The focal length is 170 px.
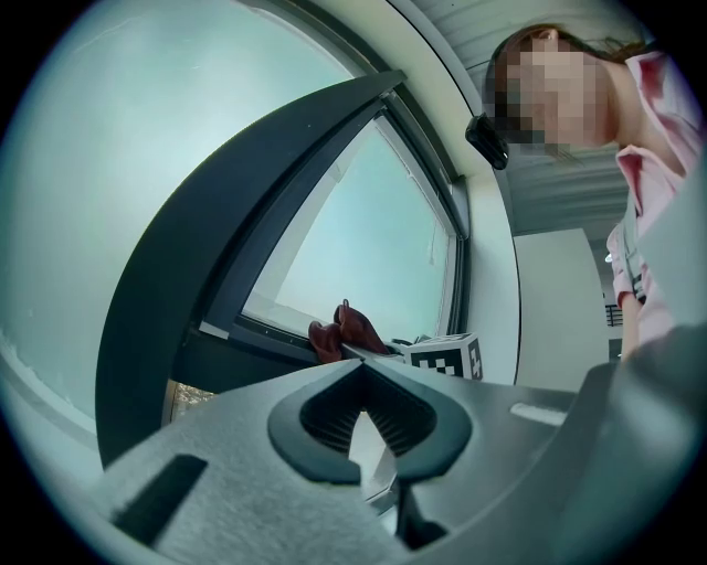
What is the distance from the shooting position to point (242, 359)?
170mm

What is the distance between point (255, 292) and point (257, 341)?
0.102 m

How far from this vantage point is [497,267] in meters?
0.742

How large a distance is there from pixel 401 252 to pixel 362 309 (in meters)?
0.256

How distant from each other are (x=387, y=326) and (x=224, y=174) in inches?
18.87

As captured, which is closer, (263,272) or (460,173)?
(263,272)

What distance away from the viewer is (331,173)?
1.194 feet

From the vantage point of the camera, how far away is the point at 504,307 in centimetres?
64.5

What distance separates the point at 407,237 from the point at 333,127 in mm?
431

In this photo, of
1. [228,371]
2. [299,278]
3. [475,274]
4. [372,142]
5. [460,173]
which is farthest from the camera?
[460,173]

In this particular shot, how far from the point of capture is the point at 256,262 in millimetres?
181

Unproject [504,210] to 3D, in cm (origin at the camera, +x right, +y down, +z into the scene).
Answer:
(95.4, -44.4, 82.6)

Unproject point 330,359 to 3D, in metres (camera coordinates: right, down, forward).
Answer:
(-0.038, 0.121, 0.234)

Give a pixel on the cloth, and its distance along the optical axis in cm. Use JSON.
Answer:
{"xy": [341, 332], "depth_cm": 25.6}

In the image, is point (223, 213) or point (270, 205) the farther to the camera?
point (270, 205)

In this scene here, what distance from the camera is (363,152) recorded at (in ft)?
1.493

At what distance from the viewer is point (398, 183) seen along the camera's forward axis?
22.79 inches

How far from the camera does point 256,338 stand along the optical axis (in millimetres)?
177
